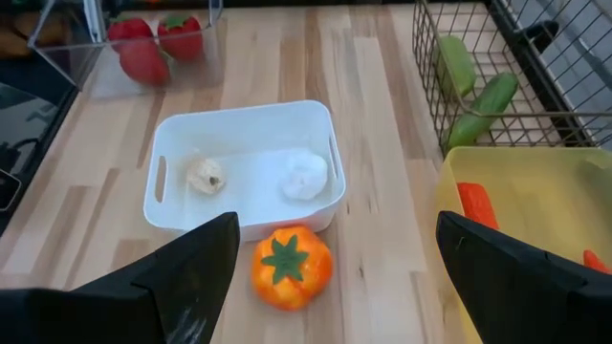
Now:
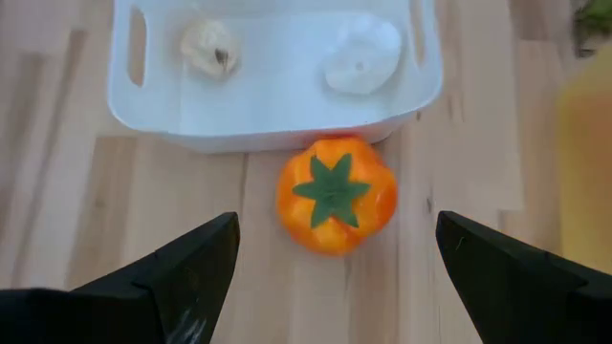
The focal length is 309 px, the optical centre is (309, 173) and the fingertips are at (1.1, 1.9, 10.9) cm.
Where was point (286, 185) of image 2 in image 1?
[256, 259]
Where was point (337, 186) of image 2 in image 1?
[288, 256]
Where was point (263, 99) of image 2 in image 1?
[241, 206]
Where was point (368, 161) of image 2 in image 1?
[308, 238]
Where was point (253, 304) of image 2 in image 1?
out of view
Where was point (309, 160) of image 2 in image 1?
[271, 241]
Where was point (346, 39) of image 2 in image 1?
[292, 165]
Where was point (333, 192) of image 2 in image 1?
[286, 260]
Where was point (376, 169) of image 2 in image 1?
[313, 243]
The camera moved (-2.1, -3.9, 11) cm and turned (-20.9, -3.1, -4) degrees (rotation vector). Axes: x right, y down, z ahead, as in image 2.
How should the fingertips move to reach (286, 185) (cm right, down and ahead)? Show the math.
In image 1: (256, 259)
Lens distortion: small
Corrected for the turn = (256, 259) rotated by (20.9, 3.1, 4) degrees = (273, 141)
Parallax in y = 141 - 185 = -44 px
Pixels from centre = 141 - 173 = -32 px
Depth = (focal length * move down - pixels from centre * move ahead) / parallax = (309 * (-3.9) - (-32) * 11) / (-44) = (-1205.1 - (-352)) / (-44) = -853.1 / (-44) = 19.4 cm
Right of the camera = (x - centre x) * depth / focal length = (286 - 309) * 19.4 / 309 = -1.4 cm
Down from the camera = (y - centre y) * depth / focal length = (185 - 173) * 19.4 / 309 = 0.8 cm
From the fingertips = (right, down, depth) - fingertips = (-1.4, 0.8, 19.4) - (1.1, 1.9, 10.9) = (-2.5, -1.1, 8.5) cm
Between the fingers? no
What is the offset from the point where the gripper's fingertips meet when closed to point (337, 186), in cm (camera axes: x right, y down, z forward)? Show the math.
In image 1: (288, 256)
Lens distortion: small
Corrected for the turn = (288, 256) rotated by (20.9, 3.1, 4) degrees = (304, 140)
Parallax in y = 140 - 186 = -46 px
Pixels from centre = 140 - 173 = -33 px
Depth = (focal length * move down - pixels from centre * move ahead) / parallax = (309 * (-3.9) - (-33) * 11) / (-46) = (-1205.1 - (-363)) / (-46) = -842.1 / (-46) = 18.3 cm
Right of the camera = (x - centre x) * depth / focal length = (337 - 309) * 18.3 / 309 = 1.7 cm
Down from the camera = (y - centre y) * depth / focal length = (186 - 173) * 18.3 / 309 = 0.8 cm
From the fingertips = (right, down, depth) - fingertips = (1.7, 0.8, 18.3) - (1.1, 1.9, 10.9) = (0.6, -1.1, 7.4) cm
Between the fingers? no
